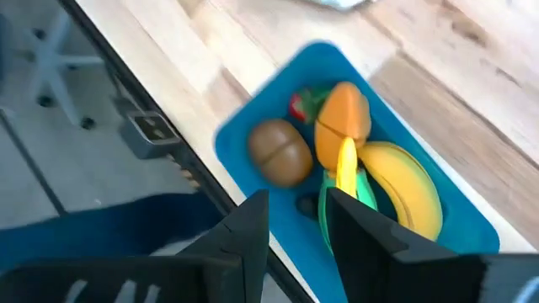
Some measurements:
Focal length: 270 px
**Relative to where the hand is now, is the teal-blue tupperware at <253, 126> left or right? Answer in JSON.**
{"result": "left"}

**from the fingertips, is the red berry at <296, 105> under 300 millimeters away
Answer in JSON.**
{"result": true}

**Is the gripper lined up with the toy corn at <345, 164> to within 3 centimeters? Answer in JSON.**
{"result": false}

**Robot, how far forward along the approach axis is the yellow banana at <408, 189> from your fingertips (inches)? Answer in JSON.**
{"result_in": 3.6}

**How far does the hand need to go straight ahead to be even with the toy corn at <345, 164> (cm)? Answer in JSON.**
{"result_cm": 9.4}

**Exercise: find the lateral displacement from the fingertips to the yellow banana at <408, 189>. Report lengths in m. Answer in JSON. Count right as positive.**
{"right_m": 0.094}

